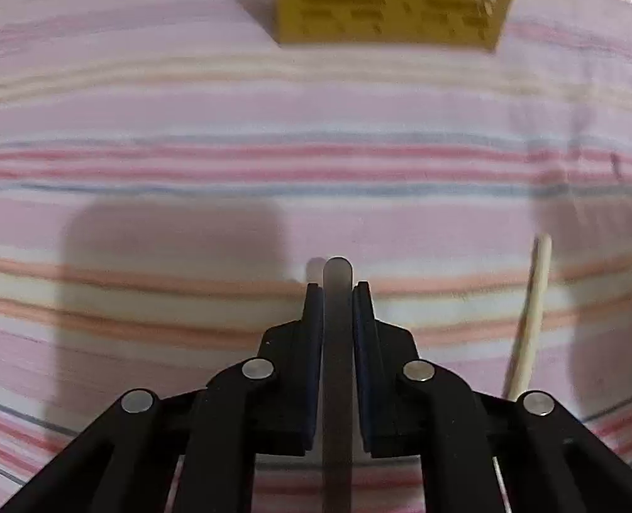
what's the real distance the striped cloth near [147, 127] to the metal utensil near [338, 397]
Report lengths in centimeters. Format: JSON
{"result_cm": 15.4}
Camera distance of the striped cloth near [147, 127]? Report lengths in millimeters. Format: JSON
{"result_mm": 177}
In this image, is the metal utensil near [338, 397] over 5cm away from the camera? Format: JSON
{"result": true}
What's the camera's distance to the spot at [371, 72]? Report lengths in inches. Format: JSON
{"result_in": 7.9}
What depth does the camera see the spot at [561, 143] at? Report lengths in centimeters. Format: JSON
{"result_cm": 17.7}
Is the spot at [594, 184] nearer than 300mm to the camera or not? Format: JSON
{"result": true}
